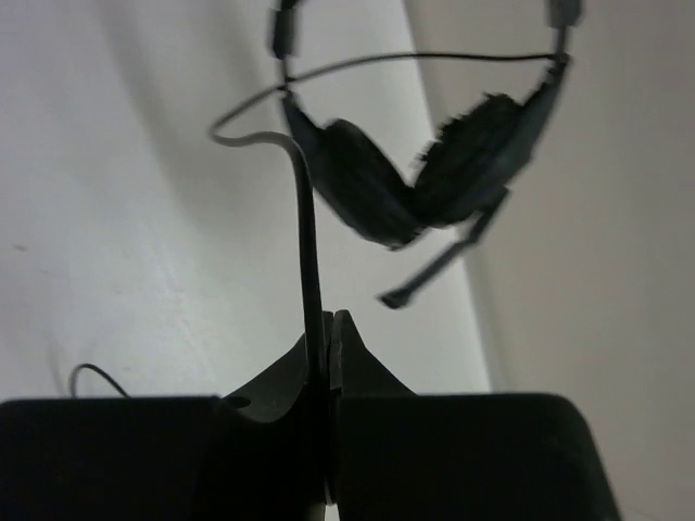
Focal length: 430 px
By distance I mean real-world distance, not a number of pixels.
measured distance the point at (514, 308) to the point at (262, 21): 50.1cm.
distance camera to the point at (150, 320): 39.0cm.
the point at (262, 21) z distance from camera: 44.5cm.
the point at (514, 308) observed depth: 63.4cm.
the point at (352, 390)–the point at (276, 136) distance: 40.8cm.
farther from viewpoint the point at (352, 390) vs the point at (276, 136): The point at (276, 136).
